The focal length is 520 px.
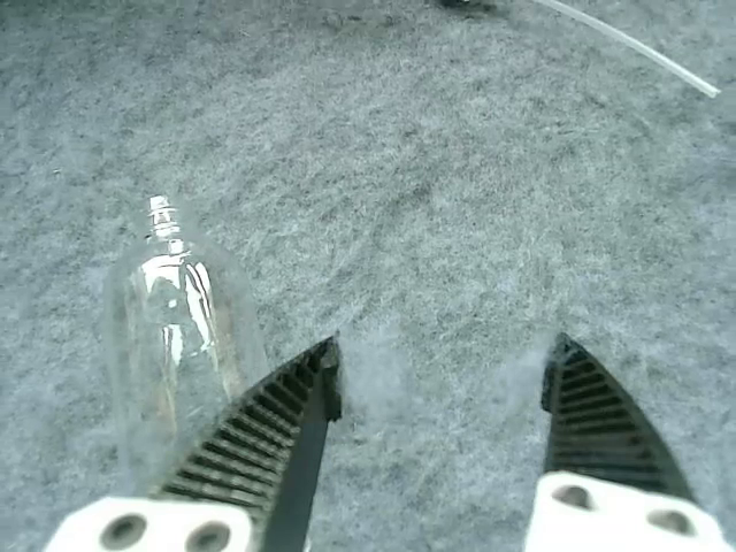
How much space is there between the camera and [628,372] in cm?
15.7

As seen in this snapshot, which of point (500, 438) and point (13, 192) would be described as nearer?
point (500, 438)

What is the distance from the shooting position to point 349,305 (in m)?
0.173

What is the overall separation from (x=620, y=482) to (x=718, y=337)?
3.93 inches

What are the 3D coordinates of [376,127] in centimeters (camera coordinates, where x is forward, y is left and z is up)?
(20.2, -0.3, 5.8)

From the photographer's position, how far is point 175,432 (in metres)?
0.161

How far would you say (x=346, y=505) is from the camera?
14.9 centimetres

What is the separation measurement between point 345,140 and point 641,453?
0.149 meters

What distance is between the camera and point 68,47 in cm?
23.4

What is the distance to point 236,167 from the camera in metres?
0.200

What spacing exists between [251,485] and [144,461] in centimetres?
9.2

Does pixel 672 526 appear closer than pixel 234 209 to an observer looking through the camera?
Yes

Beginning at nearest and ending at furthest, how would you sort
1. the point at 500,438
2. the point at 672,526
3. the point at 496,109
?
the point at 672,526, the point at 500,438, the point at 496,109

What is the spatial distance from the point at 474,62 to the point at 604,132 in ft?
0.192

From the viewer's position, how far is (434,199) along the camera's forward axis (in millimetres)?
187

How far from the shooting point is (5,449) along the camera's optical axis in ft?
0.537

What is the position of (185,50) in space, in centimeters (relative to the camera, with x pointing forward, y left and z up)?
(22.7, 8.0, 9.9)
